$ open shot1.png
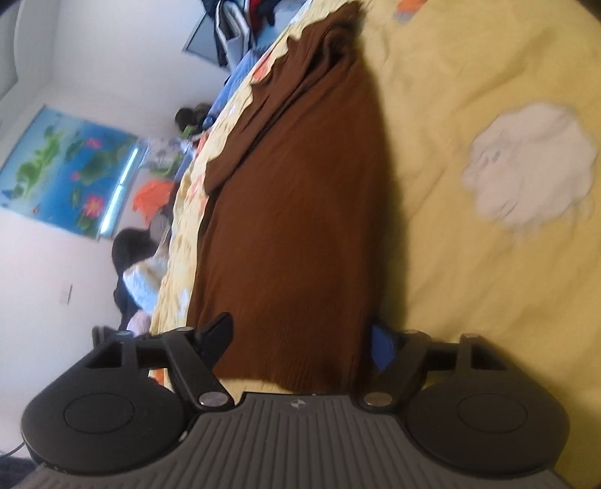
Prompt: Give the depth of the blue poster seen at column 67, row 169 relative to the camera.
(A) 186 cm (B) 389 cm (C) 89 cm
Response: A

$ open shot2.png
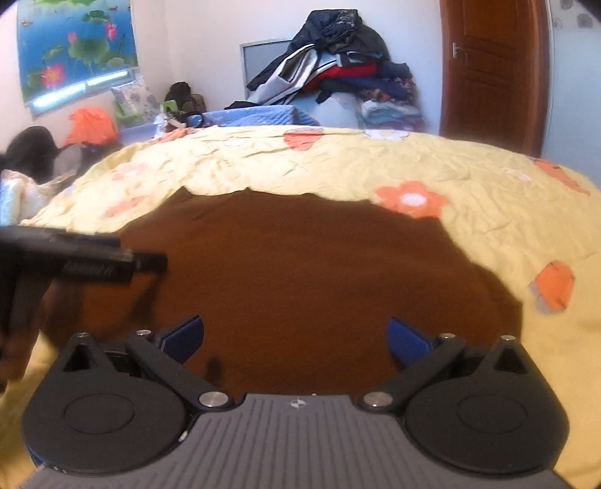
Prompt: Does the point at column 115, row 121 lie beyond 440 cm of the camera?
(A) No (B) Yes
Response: A

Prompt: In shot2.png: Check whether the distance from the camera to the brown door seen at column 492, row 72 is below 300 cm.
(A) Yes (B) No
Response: A

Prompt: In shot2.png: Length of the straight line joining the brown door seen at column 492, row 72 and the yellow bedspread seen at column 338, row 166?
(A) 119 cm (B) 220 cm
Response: B

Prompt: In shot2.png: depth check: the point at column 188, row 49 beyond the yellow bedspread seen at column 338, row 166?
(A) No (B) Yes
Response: B

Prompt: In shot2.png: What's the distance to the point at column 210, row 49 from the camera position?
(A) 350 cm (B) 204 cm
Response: B

